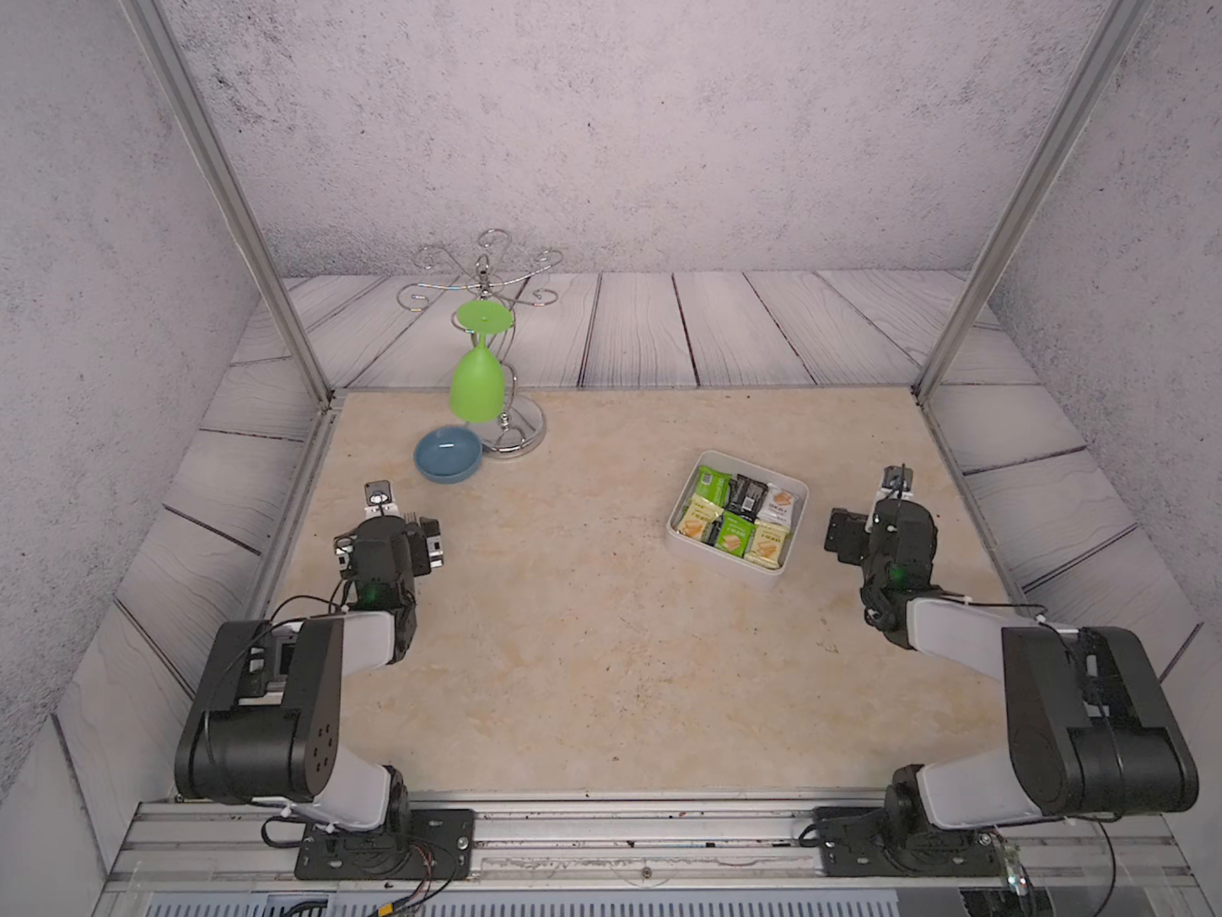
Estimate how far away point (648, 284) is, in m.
1.10
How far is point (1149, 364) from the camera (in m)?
0.77
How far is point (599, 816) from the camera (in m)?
0.78
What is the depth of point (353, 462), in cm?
114.5
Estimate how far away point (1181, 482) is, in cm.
73.6
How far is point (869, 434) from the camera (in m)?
1.17
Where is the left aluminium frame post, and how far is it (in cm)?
(254, 240), 99.9 cm
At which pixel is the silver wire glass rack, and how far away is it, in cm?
(514, 434), 118.6 cm
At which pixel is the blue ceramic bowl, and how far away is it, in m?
(447, 454), 1.116 m
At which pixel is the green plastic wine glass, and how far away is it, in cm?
(476, 389), 93.2 cm
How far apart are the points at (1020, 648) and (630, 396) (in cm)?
83.2
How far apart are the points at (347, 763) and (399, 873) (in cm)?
24.9
